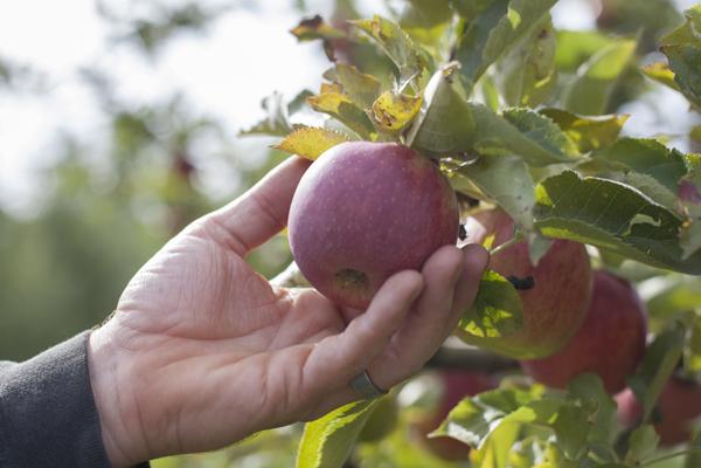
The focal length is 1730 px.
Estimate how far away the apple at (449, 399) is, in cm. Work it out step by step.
Edge pixels: (470, 371), (436, 456)
Real size ≈ 7.0 cm
Size in pixels = √((470 - 436)² + (456 - 371)²) = 92 px
Depth = focal length × real size / size in pixels = 1730 × 7.0 / 92 = 131.6 cm
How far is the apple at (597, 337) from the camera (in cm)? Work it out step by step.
Edge pixels: (628, 281), (546, 385)
Real size ≈ 7.2 cm
Size in pixels = √((628 - 546)² + (385 - 281)²) = 132 px
Depth = focal length × real size / size in pixels = 1730 × 7.2 / 132 = 94.4 cm
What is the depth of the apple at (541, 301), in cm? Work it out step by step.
Edge pixels: (501, 210), (501, 354)
Real size ≈ 7.0 cm
Size in pixels = 354 - 210 = 144 px
Depth = focal length × real size / size in pixels = 1730 × 7.0 / 144 = 84.1 cm
